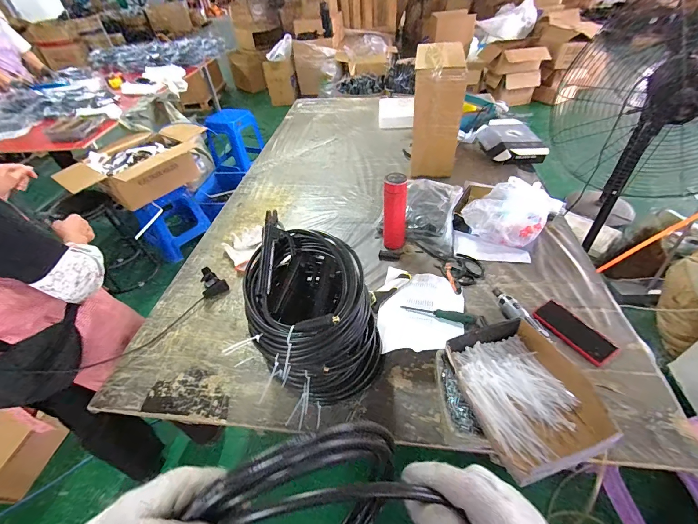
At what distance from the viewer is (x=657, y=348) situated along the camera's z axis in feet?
4.823

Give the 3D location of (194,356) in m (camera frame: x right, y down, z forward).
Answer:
(-0.377, 0.231, 0.781)

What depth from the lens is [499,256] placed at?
3.092ft

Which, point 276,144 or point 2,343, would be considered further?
point 276,144

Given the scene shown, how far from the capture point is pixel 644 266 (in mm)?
1637

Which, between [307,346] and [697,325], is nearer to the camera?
[307,346]

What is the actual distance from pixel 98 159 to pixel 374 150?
1.593 metres

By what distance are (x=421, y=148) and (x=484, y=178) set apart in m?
0.319

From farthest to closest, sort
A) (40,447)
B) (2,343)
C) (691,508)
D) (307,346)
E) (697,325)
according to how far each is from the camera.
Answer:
(697,325) > (40,447) > (691,508) > (2,343) > (307,346)

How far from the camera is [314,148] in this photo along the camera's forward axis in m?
1.556

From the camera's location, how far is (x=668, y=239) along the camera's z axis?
158.0 centimetres

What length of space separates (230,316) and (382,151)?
3.256 ft

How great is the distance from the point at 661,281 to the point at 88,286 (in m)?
2.187

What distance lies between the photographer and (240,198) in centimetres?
126.8

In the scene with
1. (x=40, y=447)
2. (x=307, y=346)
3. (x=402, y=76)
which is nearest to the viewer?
(x=307, y=346)

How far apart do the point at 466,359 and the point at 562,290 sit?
39.1cm

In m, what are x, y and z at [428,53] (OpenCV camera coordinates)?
(0.277, -0.727, 1.122)

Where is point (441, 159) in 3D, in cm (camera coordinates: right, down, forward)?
(34.8, -38.3, 120.3)

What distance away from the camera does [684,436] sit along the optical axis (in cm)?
56.7

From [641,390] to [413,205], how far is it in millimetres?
702

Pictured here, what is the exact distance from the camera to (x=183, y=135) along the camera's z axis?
6.762 feet

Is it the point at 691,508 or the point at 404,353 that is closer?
the point at 404,353

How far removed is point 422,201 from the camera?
3.472 feet
